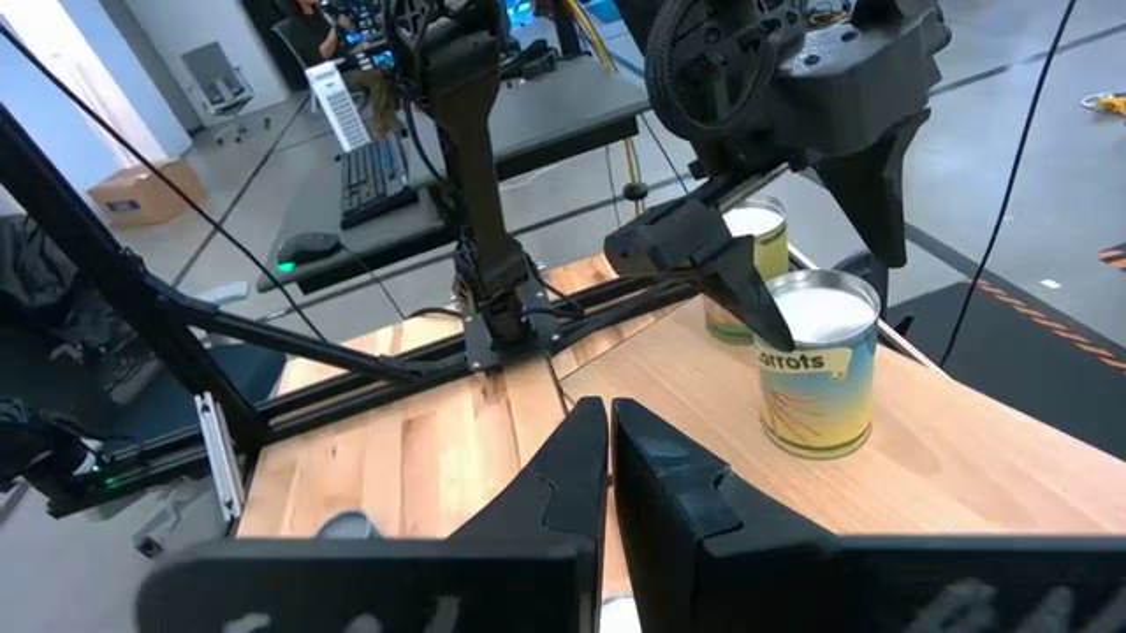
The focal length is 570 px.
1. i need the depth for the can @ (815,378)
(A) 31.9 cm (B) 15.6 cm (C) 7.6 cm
A
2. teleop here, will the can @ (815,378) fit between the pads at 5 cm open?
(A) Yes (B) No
B
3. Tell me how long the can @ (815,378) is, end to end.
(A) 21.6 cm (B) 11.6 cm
B
